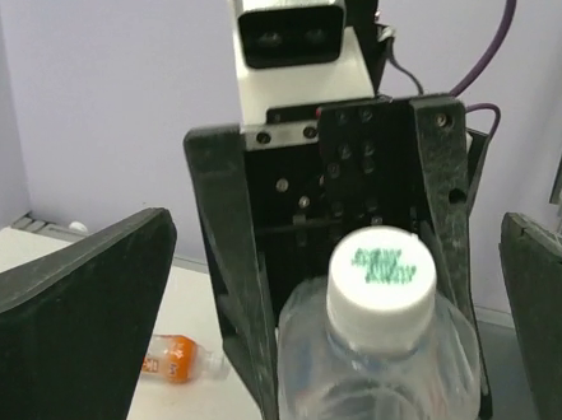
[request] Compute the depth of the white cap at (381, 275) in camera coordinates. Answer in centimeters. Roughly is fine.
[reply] 15 cm.
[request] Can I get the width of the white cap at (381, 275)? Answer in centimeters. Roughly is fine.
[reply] 3 cm.
